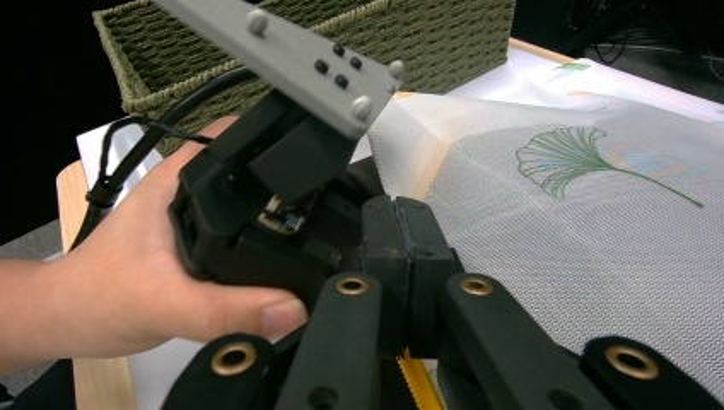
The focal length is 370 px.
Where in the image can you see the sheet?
(581, 222)

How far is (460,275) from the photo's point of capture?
7.6 centimetres

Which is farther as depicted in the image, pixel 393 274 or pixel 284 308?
pixel 284 308

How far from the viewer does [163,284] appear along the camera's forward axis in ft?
0.431

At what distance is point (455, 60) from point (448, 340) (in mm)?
366

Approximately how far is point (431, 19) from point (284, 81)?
292 millimetres

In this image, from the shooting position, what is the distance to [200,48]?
0.470 meters

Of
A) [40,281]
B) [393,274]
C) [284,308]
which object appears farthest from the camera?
[40,281]

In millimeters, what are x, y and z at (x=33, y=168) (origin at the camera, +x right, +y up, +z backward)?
(-920, 104, -1034)

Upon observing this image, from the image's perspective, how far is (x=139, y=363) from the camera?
0.820ft

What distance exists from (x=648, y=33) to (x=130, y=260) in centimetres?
204.8

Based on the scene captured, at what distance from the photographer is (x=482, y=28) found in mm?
378

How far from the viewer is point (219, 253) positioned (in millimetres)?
124

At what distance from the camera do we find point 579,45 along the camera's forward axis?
1.508 meters

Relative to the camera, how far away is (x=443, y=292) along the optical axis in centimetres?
7.4

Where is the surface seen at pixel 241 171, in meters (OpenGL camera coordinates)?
(-0.042, 0.012, -0.132)

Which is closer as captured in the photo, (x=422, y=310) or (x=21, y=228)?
(x=422, y=310)

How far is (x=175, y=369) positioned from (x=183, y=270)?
5.74 inches
